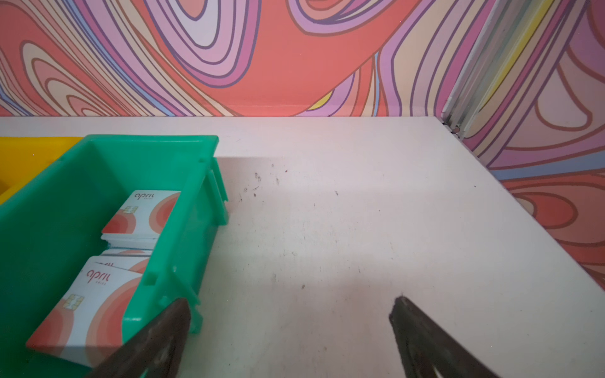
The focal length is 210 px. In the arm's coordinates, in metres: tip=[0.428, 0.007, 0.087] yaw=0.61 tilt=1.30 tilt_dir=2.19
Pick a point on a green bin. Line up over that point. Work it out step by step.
Green bin: at (55, 215)
Going straight down, the gripper lands at: (289, 353)
Offset right in the image ≈ -0.170 m
Offset up in the image ≈ 0.068 m
Image right, in the arm's axes = (cos(yaw), sin(yaw)) = (cos(0.61), sin(0.61)) = (0.820, 0.573)
Image up, in the arm's axes = (-sin(yaw), cos(yaw)) = (-0.573, 0.820)
Move = offset right × image right + offset up × image up = -0.170 × (0.820, 0.573) + 0.068 × (-0.573, 0.820) = (-0.178, -0.042) m
Goal = tip + move = (0.428, 0.007) + (-0.178, -0.042) = (0.250, -0.035) m
Length of the move = √((-0.178)² + (-0.042)²) = 0.183 m
Lined up before the move (within 0.02 m)? 0.183 ≥ 0.02, so no
